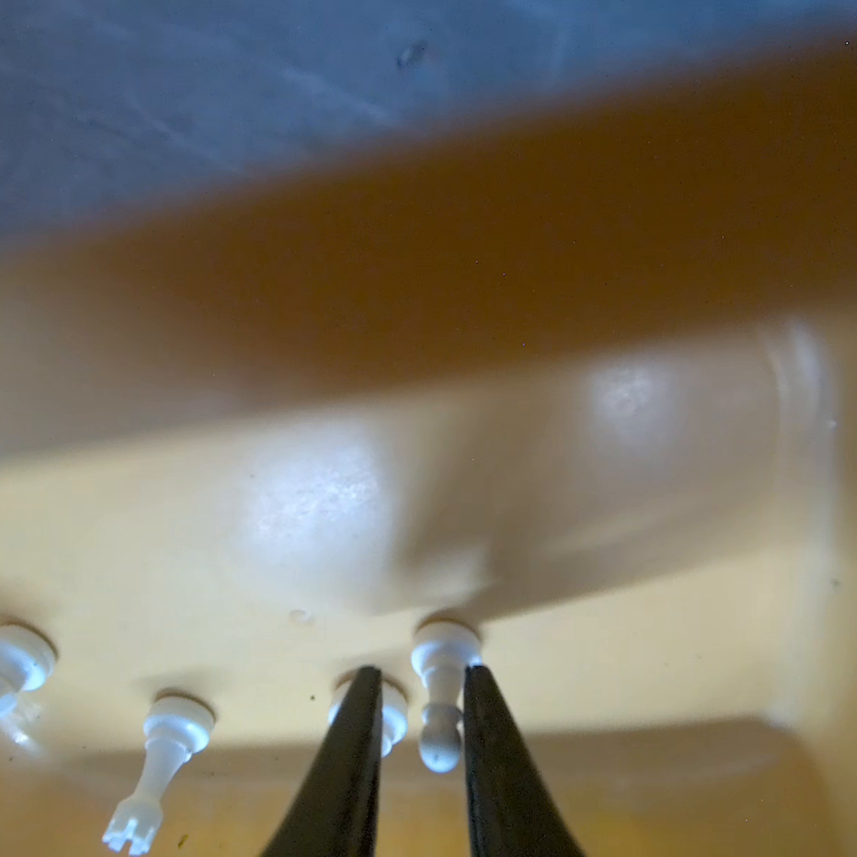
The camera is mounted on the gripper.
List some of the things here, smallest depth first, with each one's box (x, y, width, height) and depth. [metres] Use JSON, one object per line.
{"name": "white chess pawn", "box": [411, 621, 70, 152], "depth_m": 0.106}
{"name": "white chess pawn", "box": [103, 696, 113, 160], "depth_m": 0.127}

